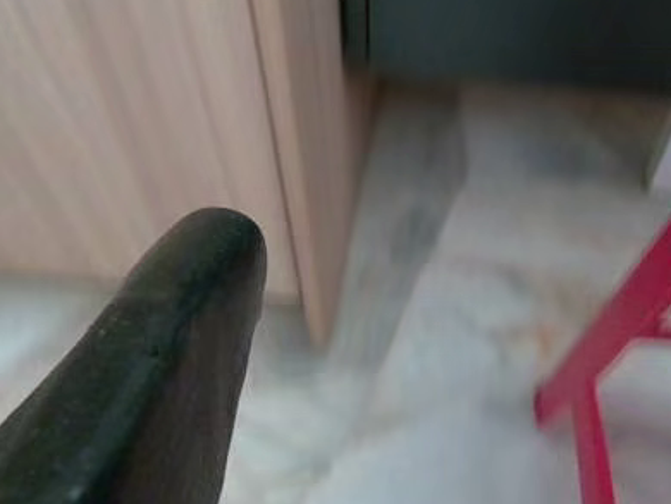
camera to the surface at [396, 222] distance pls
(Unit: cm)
About 78.2 cm
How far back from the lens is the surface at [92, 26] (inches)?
About 16.1 in
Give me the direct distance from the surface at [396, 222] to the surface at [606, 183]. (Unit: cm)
About 25.9 cm
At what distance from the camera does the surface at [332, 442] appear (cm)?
About 62.8 cm
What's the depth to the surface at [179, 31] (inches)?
About 15.7 in
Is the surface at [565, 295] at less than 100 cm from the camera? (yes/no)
Yes
